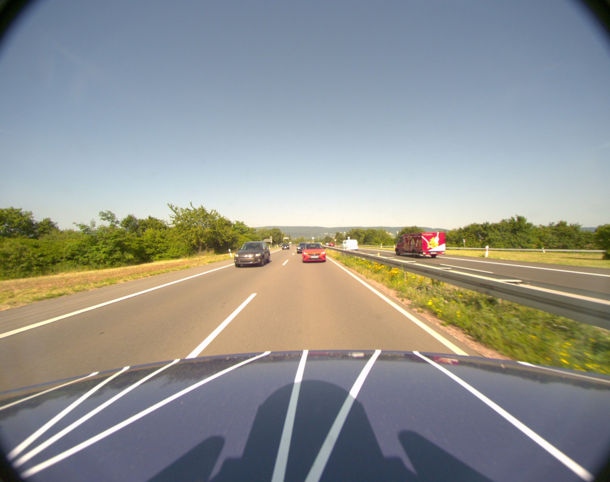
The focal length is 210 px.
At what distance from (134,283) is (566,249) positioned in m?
71.7

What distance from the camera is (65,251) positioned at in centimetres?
2397

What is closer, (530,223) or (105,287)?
(105,287)

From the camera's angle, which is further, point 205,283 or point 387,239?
point 387,239

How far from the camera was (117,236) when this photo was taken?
83.1 ft

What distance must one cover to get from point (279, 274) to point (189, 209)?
28035 millimetres

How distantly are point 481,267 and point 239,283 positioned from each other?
46.8 feet

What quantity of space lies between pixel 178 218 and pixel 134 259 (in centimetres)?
744

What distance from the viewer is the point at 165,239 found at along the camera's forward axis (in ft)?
98.6

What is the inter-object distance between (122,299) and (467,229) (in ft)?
236

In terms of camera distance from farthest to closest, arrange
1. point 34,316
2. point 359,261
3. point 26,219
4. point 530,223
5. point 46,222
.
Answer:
point 530,223, point 46,222, point 26,219, point 359,261, point 34,316

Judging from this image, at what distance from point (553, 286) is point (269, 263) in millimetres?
14705

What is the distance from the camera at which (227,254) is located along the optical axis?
35.3 meters

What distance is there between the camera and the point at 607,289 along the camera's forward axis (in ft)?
24.2

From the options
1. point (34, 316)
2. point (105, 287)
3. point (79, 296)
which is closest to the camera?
point (34, 316)

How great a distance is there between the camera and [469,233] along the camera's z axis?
58240 mm

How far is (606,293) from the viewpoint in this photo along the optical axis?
683 centimetres

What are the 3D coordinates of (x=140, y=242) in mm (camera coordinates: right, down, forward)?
(-24564, -212, 31799)

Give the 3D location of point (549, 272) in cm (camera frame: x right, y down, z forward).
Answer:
(1229, 148, 1080)

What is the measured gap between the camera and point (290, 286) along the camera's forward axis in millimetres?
8045

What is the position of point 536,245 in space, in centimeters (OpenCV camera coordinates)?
(5400, 43, 5026)

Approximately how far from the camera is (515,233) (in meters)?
52.1

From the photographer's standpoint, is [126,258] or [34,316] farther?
[126,258]
